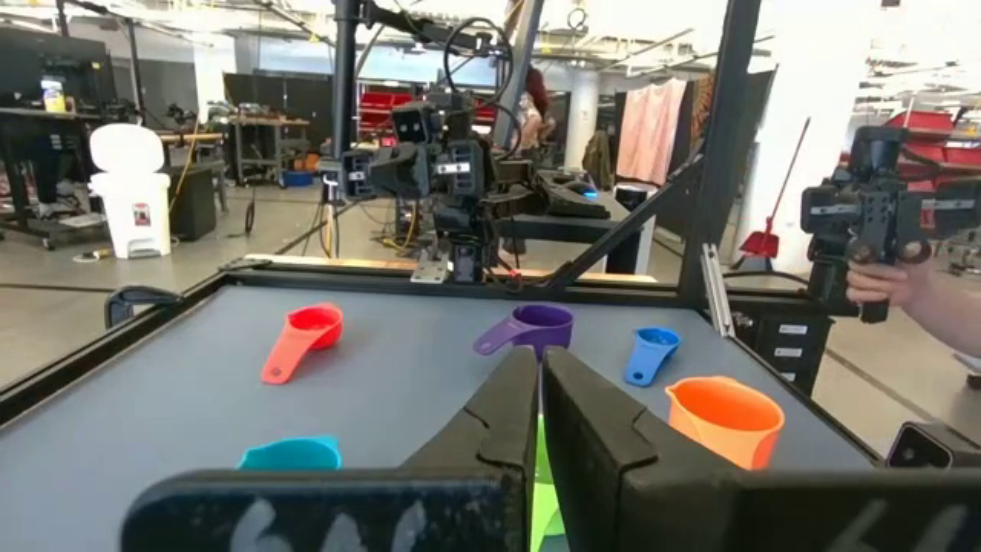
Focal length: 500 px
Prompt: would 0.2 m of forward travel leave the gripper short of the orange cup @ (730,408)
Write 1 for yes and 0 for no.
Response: 1

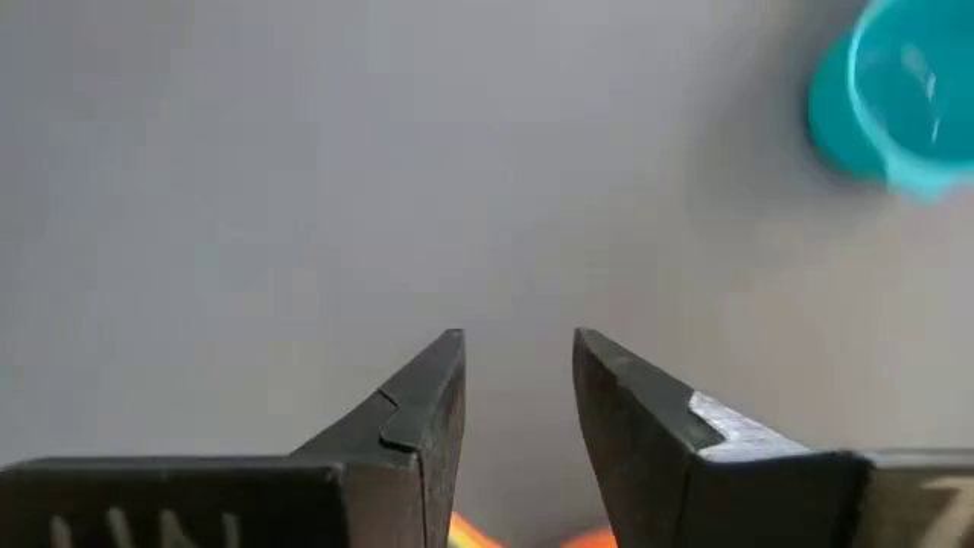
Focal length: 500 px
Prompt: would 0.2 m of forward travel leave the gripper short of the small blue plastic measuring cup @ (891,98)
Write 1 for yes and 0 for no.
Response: 0

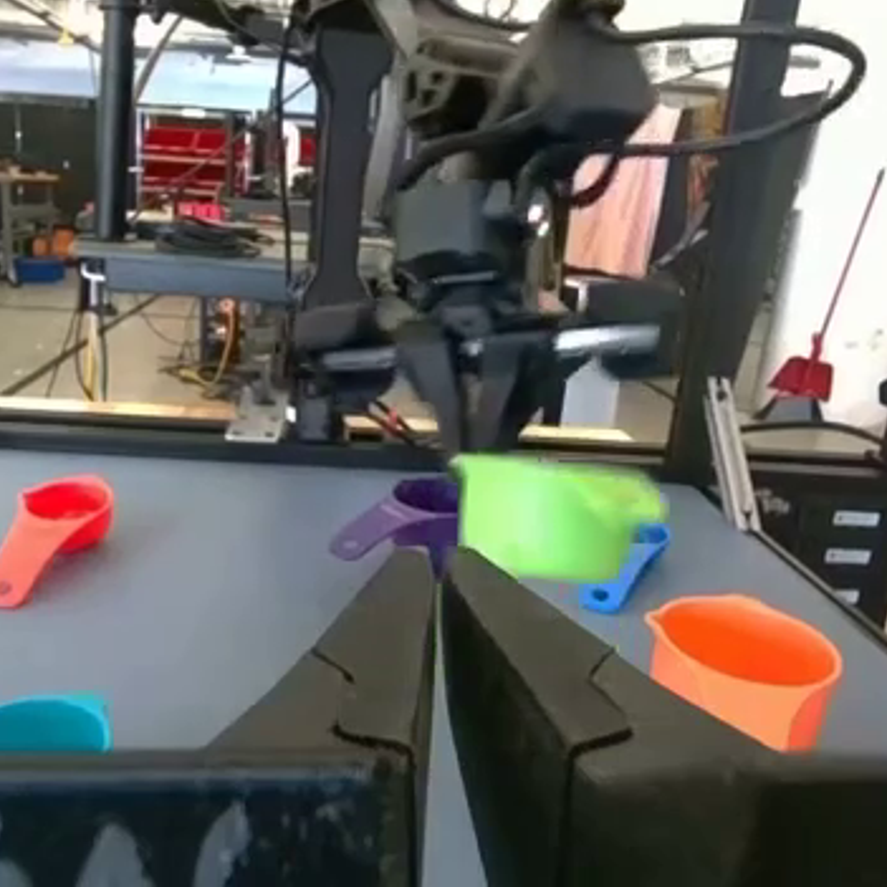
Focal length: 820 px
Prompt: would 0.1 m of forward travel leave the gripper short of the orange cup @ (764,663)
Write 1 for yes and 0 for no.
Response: 1

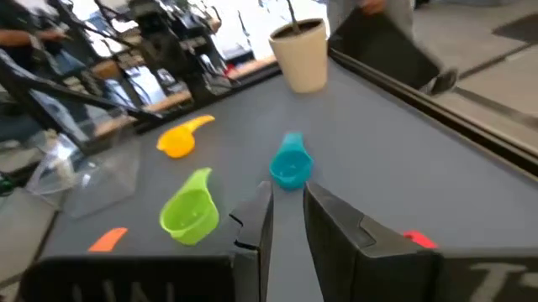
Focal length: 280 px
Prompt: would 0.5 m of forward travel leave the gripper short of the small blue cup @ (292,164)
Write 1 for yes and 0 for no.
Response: 0

